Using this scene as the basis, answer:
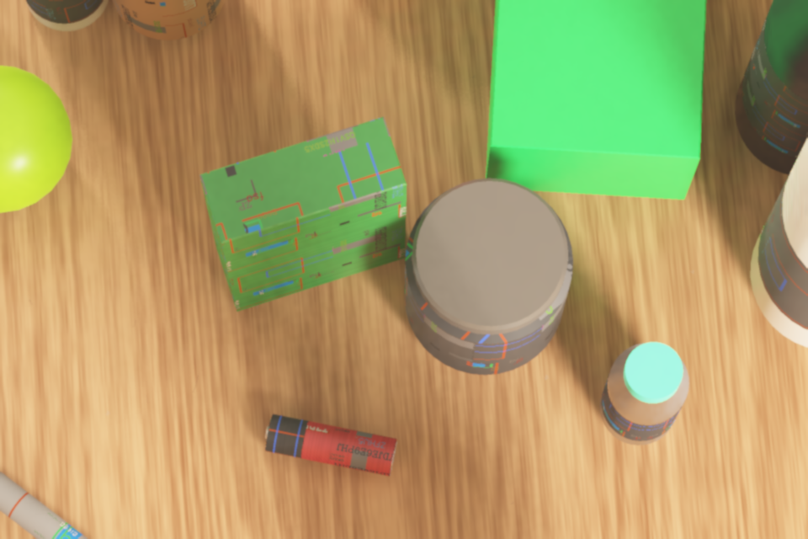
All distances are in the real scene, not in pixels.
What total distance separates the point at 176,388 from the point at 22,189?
14.0 cm

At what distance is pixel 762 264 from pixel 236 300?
0.287m

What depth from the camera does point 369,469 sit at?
6.006ft

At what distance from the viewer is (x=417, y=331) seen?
6.024ft

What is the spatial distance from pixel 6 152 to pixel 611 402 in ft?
1.157

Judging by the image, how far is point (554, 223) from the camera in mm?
1755

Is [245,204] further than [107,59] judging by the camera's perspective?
No

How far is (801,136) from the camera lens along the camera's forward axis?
5.905 ft

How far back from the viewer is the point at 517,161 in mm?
1814

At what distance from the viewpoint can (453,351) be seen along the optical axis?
5.920 feet

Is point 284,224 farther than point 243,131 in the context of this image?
No

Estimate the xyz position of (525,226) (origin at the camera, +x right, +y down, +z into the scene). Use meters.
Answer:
(0.064, -0.022, 1.754)

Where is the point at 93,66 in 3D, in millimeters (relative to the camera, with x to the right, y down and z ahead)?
(-175, -115, 1893)

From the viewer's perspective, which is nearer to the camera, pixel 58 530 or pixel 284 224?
pixel 284 224

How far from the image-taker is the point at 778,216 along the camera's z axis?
173.3 cm

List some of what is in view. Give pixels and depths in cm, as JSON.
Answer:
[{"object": "battery", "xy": [330, 445], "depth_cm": 182.7}, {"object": "jar", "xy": [486, 276], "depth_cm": 174.9}]

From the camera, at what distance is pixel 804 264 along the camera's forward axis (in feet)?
5.616

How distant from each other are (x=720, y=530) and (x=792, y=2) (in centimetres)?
31.6
